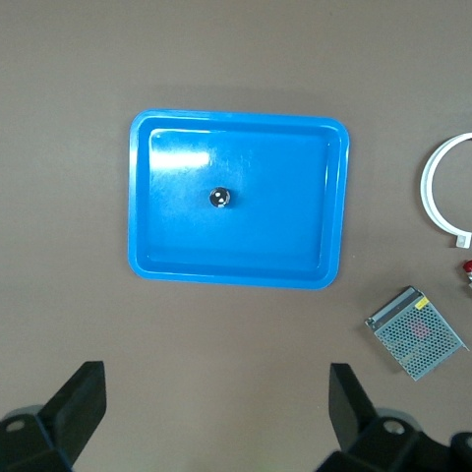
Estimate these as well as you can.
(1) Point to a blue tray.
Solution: (238, 274)
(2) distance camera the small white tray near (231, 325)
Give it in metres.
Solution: No small white tray visible
